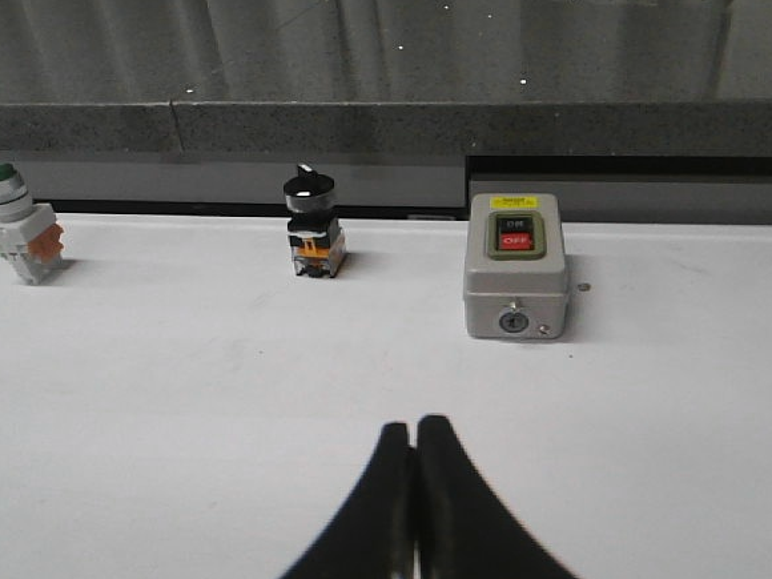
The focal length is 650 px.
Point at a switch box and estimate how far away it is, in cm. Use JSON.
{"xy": [515, 266], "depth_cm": 36.4}
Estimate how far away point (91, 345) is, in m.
0.41
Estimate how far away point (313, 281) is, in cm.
45.8
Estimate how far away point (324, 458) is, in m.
0.32
